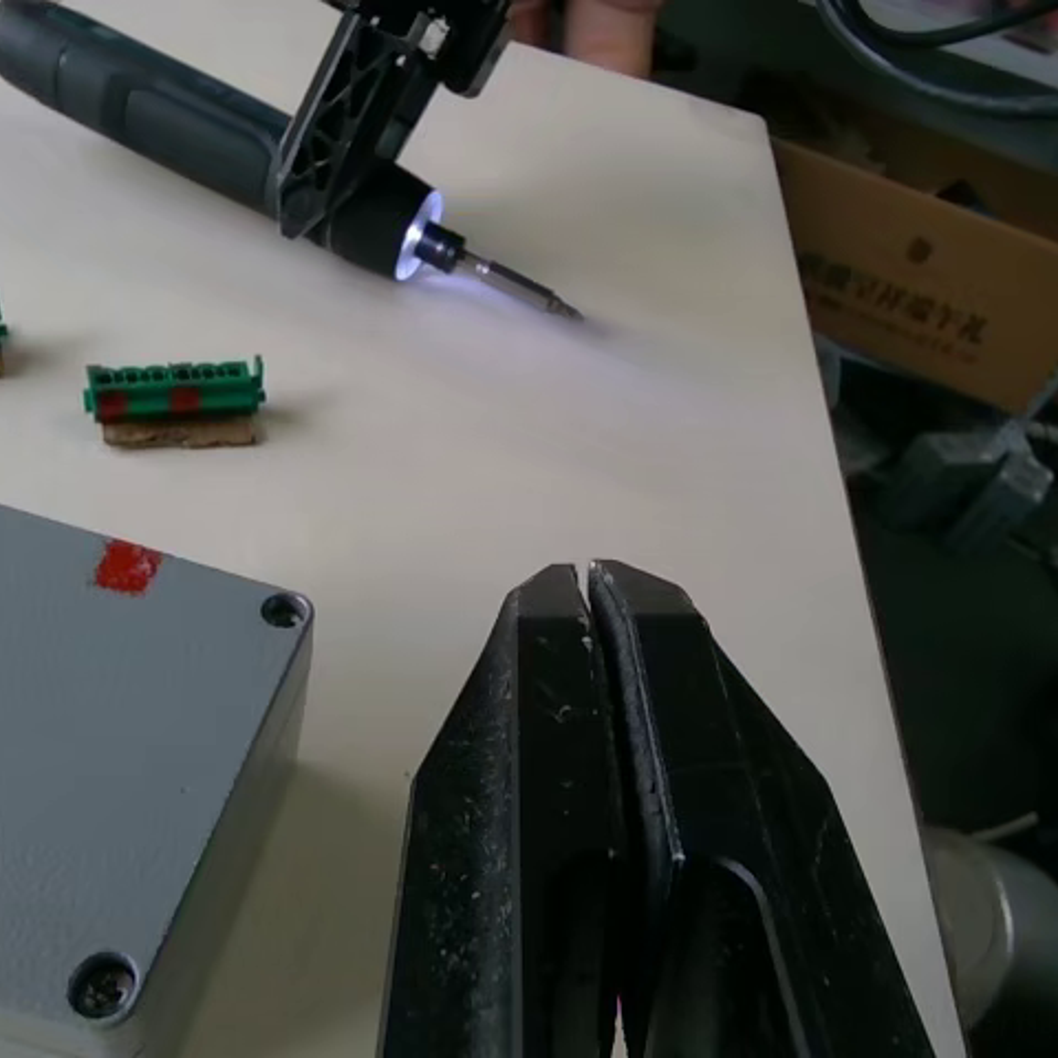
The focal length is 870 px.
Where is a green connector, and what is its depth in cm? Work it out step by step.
Pixel: (173, 391)
Edges: (84, 395), (260, 385)
Apparent size = sqrt((260 - 84)**2 + (395 - 385)**2) = 176 px
Actual size ~ 4.6 cm
Distance = focal length * actual size / apparent size = 870 * 4.6 / 176 = 22.7 cm
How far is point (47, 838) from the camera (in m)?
0.112
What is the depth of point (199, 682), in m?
0.133
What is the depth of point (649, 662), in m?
0.071
